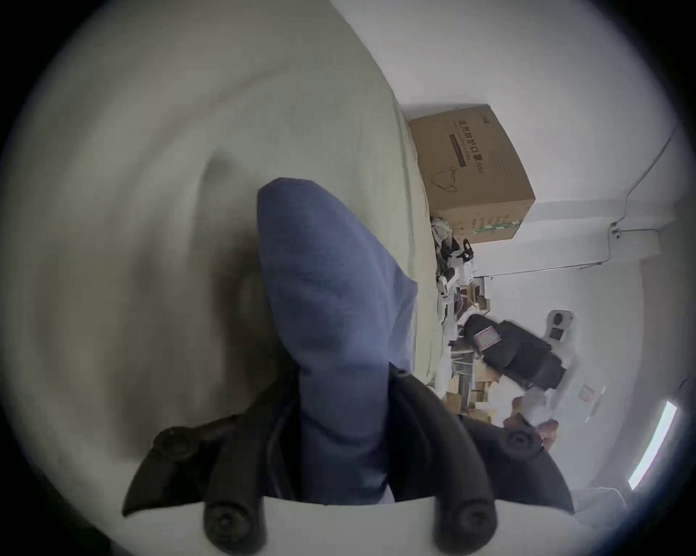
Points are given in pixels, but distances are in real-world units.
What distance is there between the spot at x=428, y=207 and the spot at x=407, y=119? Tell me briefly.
Estimated: 22.7 inches.
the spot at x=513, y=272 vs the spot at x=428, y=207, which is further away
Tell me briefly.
The spot at x=513, y=272 is further.
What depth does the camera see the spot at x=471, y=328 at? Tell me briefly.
Depth: 6.4 inches.
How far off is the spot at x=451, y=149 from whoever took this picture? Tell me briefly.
The spot at x=451, y=149 sits about 30.0 inches away.
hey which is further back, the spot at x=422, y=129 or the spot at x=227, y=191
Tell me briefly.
Probably the spot at x=422, y=129.
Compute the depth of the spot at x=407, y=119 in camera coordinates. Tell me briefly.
I'd estimate 34.6 inches.
